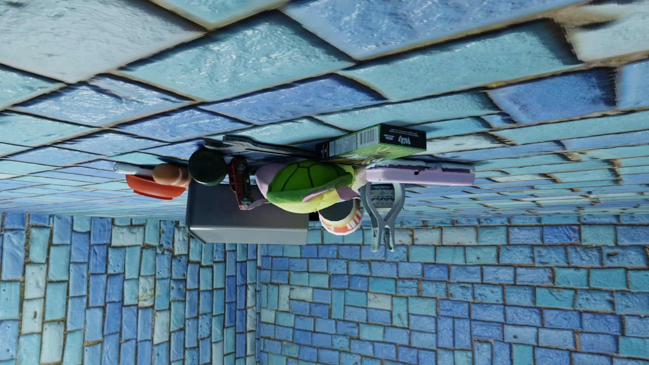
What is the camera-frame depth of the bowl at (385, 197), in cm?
118.4
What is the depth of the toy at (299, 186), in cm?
74.6
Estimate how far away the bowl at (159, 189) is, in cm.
93.4
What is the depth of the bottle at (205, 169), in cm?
77.4
